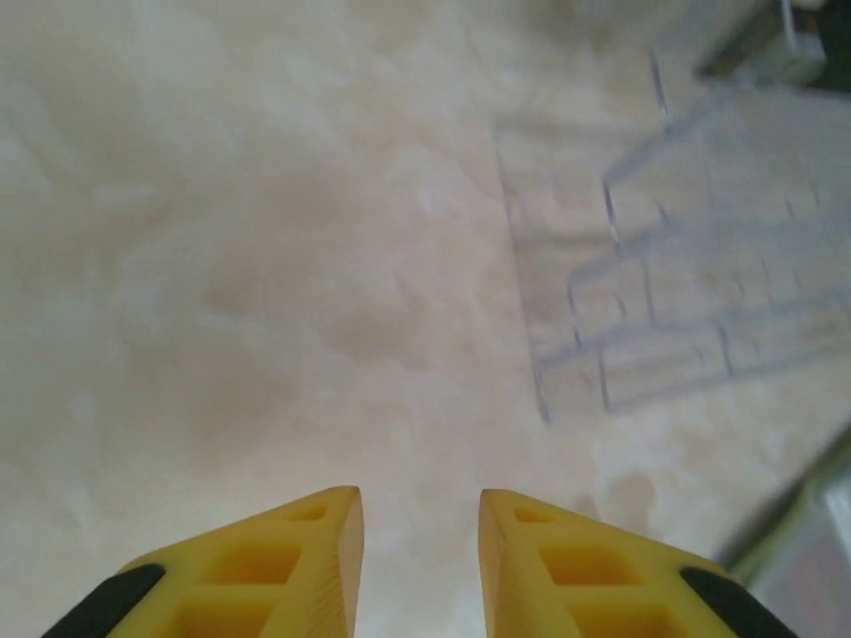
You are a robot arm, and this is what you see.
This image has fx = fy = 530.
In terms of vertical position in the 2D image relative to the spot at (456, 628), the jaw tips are further up.
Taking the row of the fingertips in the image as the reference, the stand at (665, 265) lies above it.
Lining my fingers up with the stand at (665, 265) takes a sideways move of 10.1 centimeters right.
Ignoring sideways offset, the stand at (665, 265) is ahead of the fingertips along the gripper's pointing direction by 13.5 centimeters.
